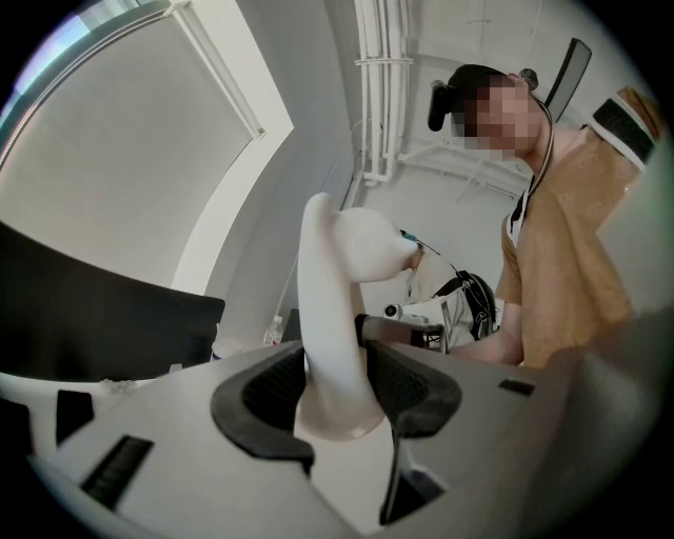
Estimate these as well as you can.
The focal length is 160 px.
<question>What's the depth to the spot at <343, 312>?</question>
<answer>Approximately 90 mm.</answer>
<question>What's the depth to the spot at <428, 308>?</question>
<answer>Approximately 182 mm.</answer>
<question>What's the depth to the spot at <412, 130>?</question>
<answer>Approximately 1923 mm.</answer>
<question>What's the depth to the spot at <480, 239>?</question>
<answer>Approximately 1911 mm.</answer>
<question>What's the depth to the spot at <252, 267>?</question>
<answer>Approximately 626 mm.</answer>
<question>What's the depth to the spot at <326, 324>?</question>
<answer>Approximately 88 mm.</answer>
